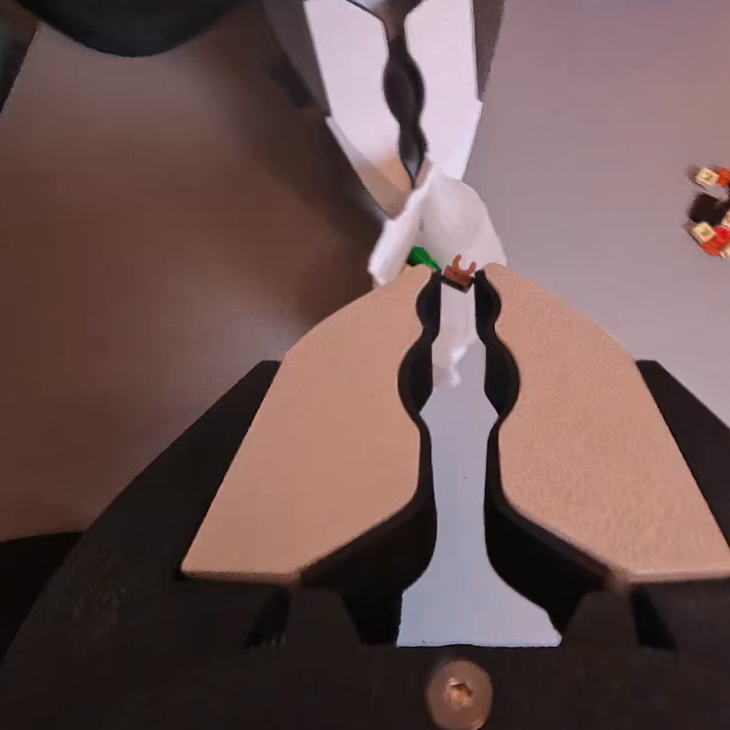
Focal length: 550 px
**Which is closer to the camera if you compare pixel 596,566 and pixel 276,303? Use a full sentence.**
In the depth comparison of pixel 596,566 and pixel 276,303, the closer one is pixel 596,566.

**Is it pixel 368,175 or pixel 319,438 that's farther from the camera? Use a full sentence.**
When pixel 368,175 and pixel 319,438 are compared by camera distance, the farther is pixel 368,175.

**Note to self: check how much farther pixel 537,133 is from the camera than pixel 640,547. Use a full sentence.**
The depth offset of pixel 537,133 relative to pixel 640,547 is 203 millimetres.

